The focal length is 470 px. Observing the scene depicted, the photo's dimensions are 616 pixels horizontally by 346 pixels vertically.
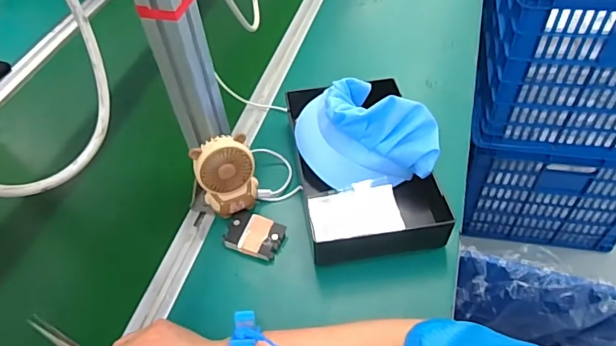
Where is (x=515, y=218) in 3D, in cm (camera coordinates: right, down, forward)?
(63.3, 13.8, 143.3)

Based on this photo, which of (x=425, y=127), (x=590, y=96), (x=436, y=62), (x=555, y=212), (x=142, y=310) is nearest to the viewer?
(x=142, y=310)

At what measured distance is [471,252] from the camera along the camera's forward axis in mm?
754

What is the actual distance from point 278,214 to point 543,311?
1.447ft

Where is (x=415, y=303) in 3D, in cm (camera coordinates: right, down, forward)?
(12.3, 14.9, 53.6)

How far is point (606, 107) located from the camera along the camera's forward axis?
1088 mm

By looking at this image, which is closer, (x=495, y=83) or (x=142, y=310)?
(x=142, y=310)

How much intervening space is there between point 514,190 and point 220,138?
3.465ft

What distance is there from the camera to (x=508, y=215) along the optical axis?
1.429 meters

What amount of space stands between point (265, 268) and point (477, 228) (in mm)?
1094

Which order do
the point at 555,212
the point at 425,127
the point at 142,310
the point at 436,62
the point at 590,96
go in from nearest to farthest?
1. the point at 142,310
2. the point at 425,127
3. the point at 436,62
4. the point at 590,96
5. the point at 555,212

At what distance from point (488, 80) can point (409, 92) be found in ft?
1.261

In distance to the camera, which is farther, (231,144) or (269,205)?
(269,205)

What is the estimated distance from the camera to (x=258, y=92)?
0.780m

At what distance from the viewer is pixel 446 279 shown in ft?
1.815

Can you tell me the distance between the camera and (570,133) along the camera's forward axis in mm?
1167

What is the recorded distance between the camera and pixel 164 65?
19.86 inches

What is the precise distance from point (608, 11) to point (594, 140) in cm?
38.9

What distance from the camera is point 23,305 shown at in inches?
23.39

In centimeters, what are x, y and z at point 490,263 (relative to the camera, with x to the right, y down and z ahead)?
(28.7, 14.3, 74.0)

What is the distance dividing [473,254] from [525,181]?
666mm

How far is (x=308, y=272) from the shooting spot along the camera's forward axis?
0.564 metres

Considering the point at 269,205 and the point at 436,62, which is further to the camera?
the point at 436,62
